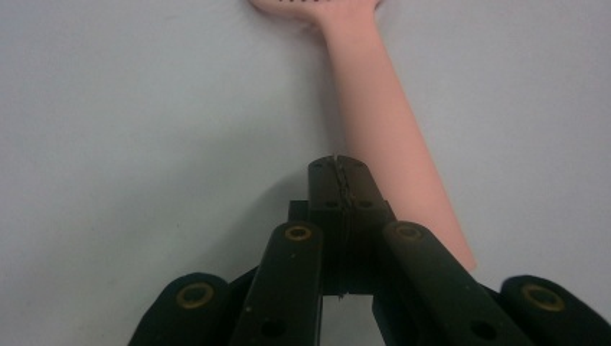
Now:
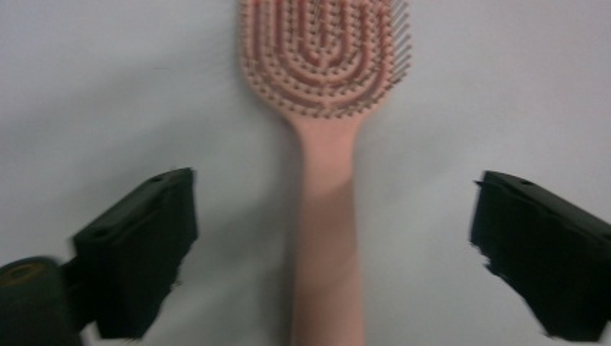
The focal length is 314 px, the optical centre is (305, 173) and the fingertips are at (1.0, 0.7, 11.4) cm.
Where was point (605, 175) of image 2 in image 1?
out of view
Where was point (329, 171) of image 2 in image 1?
[358, 38]
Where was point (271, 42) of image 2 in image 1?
out of view
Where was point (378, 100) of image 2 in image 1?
out of view
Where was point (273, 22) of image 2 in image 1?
out of view
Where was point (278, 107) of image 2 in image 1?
[290, 3]
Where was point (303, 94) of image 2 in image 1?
out of view
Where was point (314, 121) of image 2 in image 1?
[329, 3]
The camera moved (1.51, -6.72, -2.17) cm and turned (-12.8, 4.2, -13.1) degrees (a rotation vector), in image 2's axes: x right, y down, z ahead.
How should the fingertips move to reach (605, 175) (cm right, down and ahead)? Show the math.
Same point in image 1: out of view, so can't triangulate
Depth ≈ 16.6 cm
Right of the camera = (x - centre x) · depth / focal length = (605 - 305) · 16.6 / 314 = 15.9 cm
Down from the camera = (y - centre y) · depth / focal length = (175 - 173) · 16.6 / 314 = 0.1 cm
From the fingertips = (right, down, depth) - fingertips = (15.9, 0.1, 16.6) - (1.0, 0.7, 11.4) = (14.9, -0.6, 5.2) cm
Is that point where the fingertips would close? no
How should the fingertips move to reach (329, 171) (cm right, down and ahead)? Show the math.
Same point in image 1: (358, 38)
Lens distortion: small
Corrected for the turn = (358, 38) rotated by (12.8, -4.2, 13.1) degrees = (381, -37)
Parallax in y = -37 - 171 = -208 px
Pixels from centre = -37 - 173 = -210 px
Depth = (focal length · move down - pixels from centre · move ahead) / parallax = (314 · (-6.72) - (-210) · (-2.17)) / (-208) = (-2110.08 - 455.7) / (-208) = -2565.78 / (-208) = 12.3 cm
Right of the camera = (x - centre x) · depth / focal length = (329 - 305) · 12.3 / 314 = 0.9 cm
Down from the camera = (y - centre y) · depth / focal length = (171 - 173) · 12.3 / 314 = -0.1 cm
From the fingertips = (right, down, depth) - fingertips = (0.9, -0.1, 12.3) - (1.0, 0.7, 11.4) = (-0.1, -0.8, 0.9) cm
Is that point where the fingertips would close? maybe
